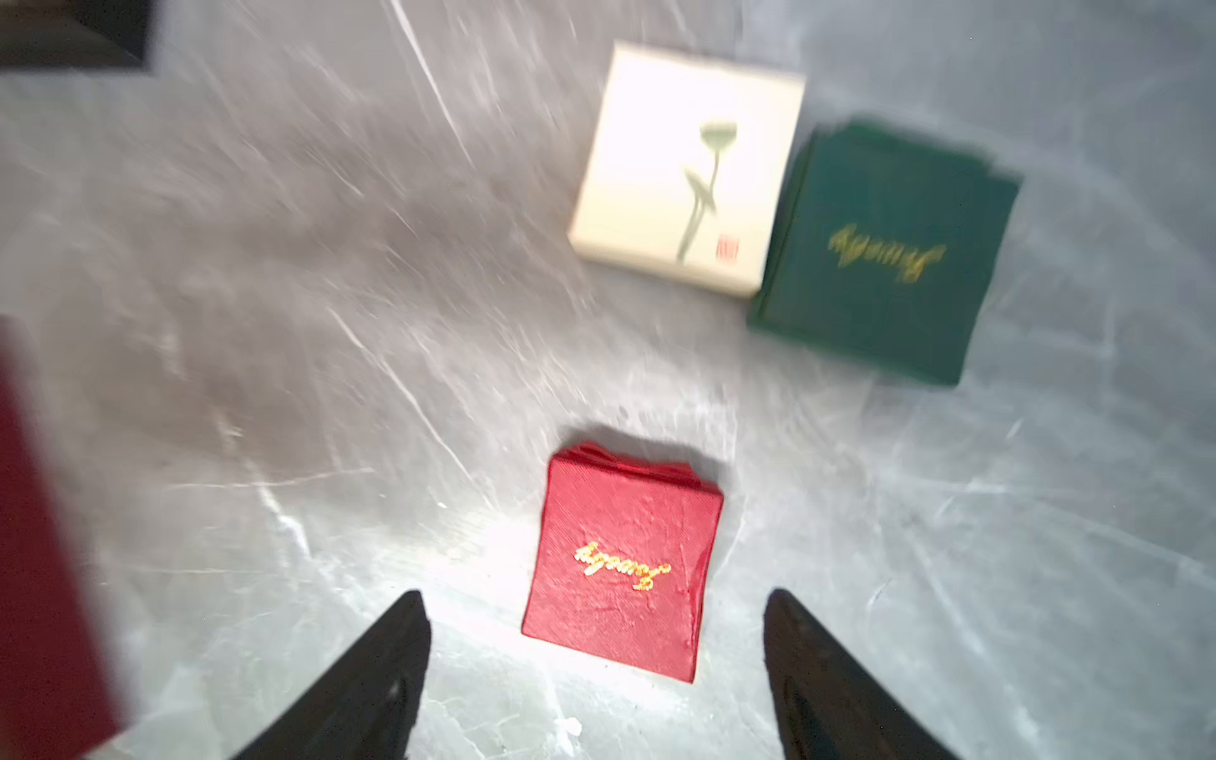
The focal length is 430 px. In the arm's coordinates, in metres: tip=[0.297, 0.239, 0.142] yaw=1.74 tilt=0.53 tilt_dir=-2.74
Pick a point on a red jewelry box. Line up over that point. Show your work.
Red jewelry box: at (631, 513)
Going straight down, the gripper lands at: (627, 497)
Offset right in the picture ≈ 0.001 m
Offset up in the picture ≈ -0.007 m
Picture right, in the arm's axes = (cos(yaw), sin(yaw)) = (cos(1.74), sin(1.74)) = (-0.168, 0.986)
Picture up, in the arm's axes = (-sin(yaw), cos(yaw)) = (-0.986, -0.168)
Move = offset right × picture right + offset up × picture up = 0.001 × (-0.168, 0.986) + (-0.007) × (-0.986, -0.168) = (0.007, 0.002) m
Goal = tip + move = (0.297, 0.239) + (0.007, 0.002) = (0.304, 0.241) m
Distance to move = √(0.007² + 0.002²) = 0.007 m
Lined up before moving (within 0.02 m)? 0.007 < 0.02, so yes
